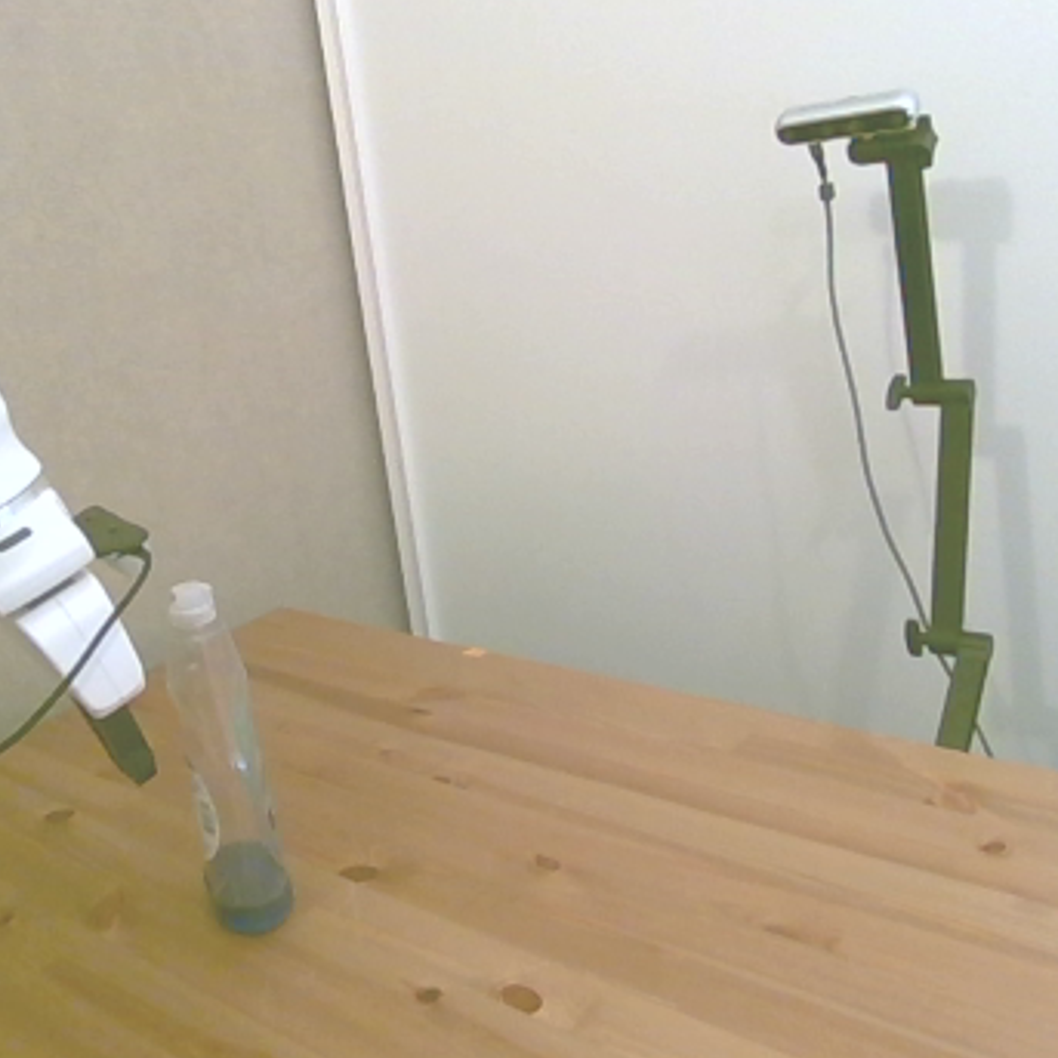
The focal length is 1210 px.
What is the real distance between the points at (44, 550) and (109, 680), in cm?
8.2
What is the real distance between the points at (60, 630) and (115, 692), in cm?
4.9
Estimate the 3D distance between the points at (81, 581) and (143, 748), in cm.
16.2
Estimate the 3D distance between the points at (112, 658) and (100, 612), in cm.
2.8
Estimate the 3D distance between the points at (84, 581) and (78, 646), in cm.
3.7
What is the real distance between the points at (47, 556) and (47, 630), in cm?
4.1
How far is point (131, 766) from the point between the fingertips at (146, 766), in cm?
2.0
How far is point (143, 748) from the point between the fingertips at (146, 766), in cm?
2.4
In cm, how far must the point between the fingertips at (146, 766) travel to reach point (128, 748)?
3.1
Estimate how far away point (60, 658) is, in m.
0.68
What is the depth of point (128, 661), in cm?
69.5
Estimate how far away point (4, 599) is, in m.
0.67
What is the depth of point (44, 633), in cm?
67.3
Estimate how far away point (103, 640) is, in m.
0.69
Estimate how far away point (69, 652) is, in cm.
67.8
